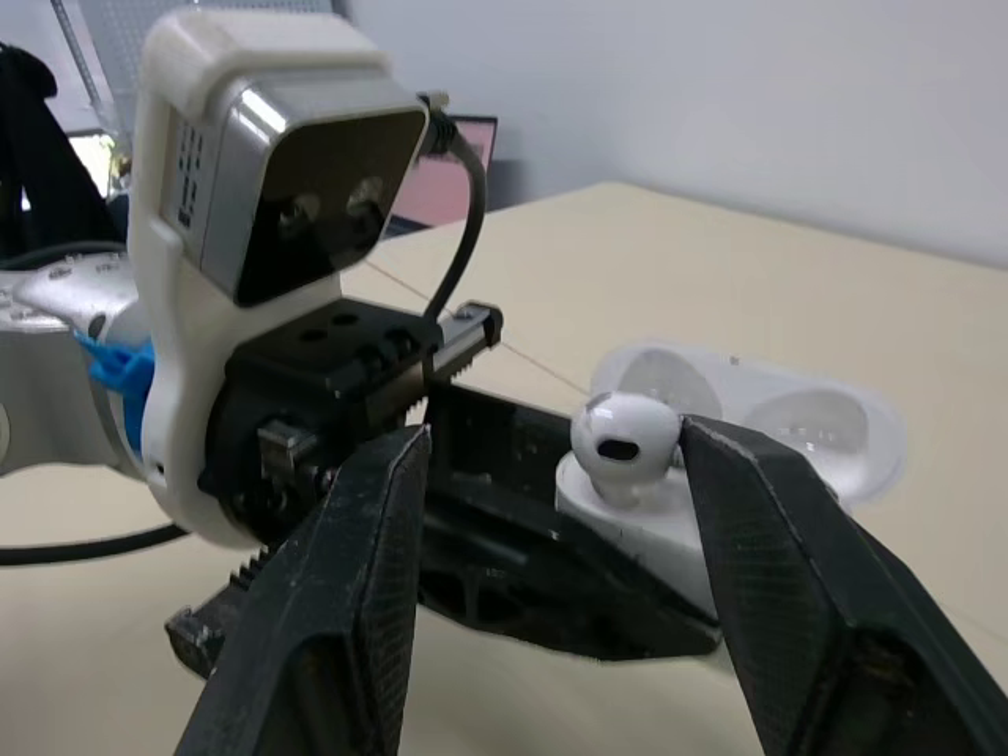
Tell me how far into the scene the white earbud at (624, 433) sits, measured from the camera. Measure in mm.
Approximately 95 millimeters

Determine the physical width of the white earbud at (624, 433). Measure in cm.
Approximately 1.7 centimeters

